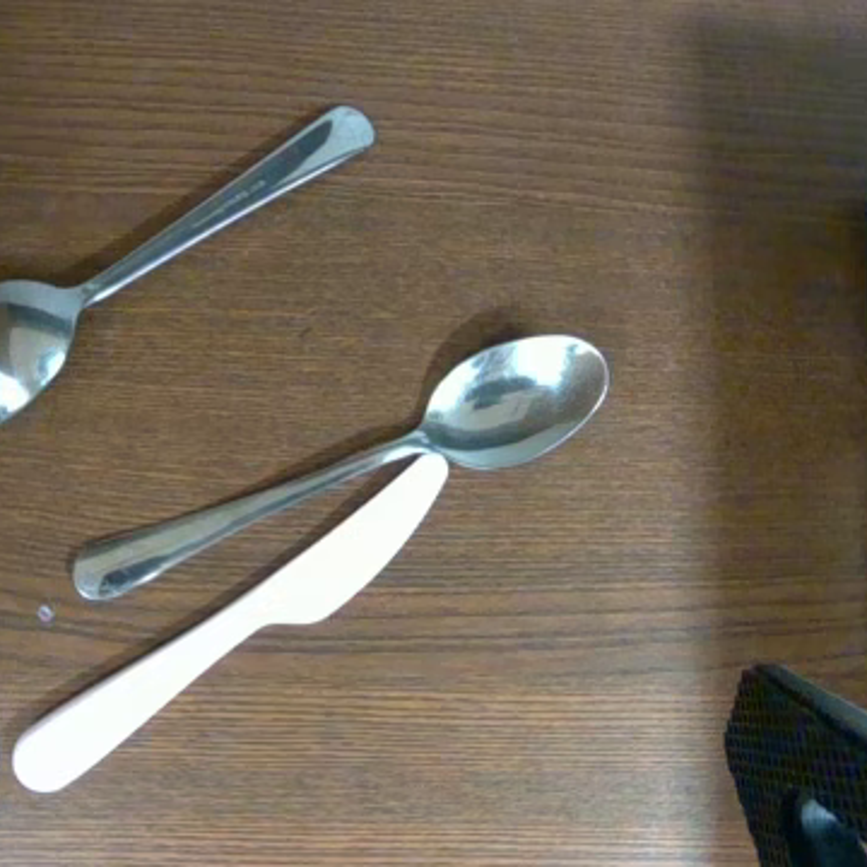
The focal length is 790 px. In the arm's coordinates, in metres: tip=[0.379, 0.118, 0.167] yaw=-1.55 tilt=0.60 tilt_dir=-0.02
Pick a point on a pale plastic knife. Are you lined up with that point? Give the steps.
Pale plastic knife: at (302, 593)
Where the gripper would land if lowered vertically: (346, 604)
Error right in the image ≈ -0.015 m
Error up in the image ≈ 0.003 m
Image right, in the arm's axes = (cos(yaw), sin(yaw)) = (cos(-1.55), sin(-1.55)) = (0.021, -1.000)
Image up, in the arm's axes = (-sin(yaw), cos(yaw)) = (1.000, 0.021)
Move = error right × image right + error up × image up = -0.015 × (0.021, -1.000) + 0.003 × (1.000, 0.021) = (0.003, 0.015) m
New position = tip + move = (0.379, 0.118) + (0.003, 0.015) = (0.382, 0.133) m
Length of the move = √(0.003² + 0.015²) = 0.015 m
Lined up (within 0.02 m)? 0.015 < 0.02, so yes
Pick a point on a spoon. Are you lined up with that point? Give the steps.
Spoon: at (516, 398)
Where the gripper would land if lowered vertically: (346, 604)
Error right in the image ≈ 0.060 m
Error up in the image ≈ 0.072 m
Image right, in the arm's axes = (cos(yaw), sin(yaw)) = (cos(-1.55), sin(-1.55)) = (0.021, -1.000)
Image up, in the arm's axes = (-sin(yaw), cos(yaw)) = (1.000, 0.021)
Move = error right × image right + error up × image up = 0.060 × (0.021, -1.000) + 0.072 × (1.000, 0.021) = (0.073, -0.058) m
New position = tip + move = (0.379, 0.118) + (0.073, -0.058) = (0.452, 0.060) m
Length of the move = √(0.073² + (-0.058)²) = 0.093 m
Lined up (within 0.02 m)? 0.093 ≥ 0.02, so no
